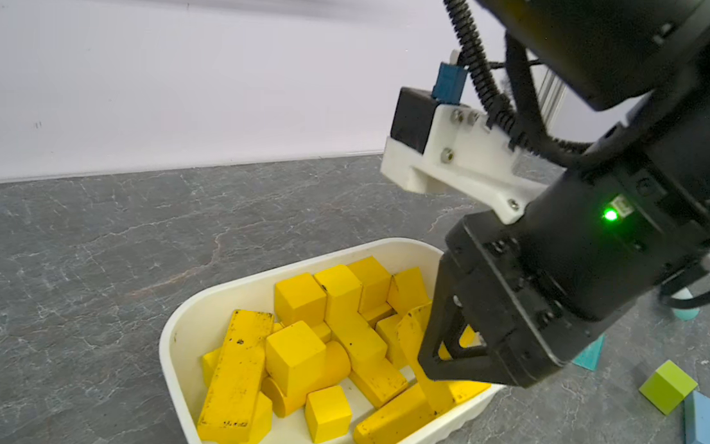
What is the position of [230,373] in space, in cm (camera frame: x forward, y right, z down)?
(28.6, -8.1, 9.5)

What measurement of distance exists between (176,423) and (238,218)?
238mm

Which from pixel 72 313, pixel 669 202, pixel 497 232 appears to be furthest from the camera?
pixel 72 313

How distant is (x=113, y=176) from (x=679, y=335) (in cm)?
66.9

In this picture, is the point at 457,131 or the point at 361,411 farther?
the point at 361,411

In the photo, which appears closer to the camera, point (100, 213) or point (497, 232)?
point (497, 232)

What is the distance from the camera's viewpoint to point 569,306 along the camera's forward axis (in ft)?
0.510

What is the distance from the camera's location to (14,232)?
1.411 feet

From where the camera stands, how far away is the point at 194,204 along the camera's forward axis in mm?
509

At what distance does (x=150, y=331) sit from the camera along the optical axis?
0.362 meters

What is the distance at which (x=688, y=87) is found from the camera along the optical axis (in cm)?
11.6

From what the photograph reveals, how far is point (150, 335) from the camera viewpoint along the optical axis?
35.9 cm

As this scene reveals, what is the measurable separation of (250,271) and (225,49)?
270 mm

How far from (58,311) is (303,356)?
0.708ft

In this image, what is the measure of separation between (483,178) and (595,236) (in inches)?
2.44

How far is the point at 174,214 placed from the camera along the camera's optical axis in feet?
1.605

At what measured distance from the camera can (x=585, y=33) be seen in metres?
0.114

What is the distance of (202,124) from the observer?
1.895ft

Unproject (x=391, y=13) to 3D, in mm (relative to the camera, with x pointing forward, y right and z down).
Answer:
(633, 55, -271)

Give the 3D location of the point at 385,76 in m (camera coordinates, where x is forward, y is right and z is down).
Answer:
(0.671, 0.050, -0.202)

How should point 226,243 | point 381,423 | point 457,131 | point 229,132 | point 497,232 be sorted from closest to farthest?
point 497,232, point 457,131, point 381,423, point 226,243, point 229,132

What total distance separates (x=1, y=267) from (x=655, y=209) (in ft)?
1.560
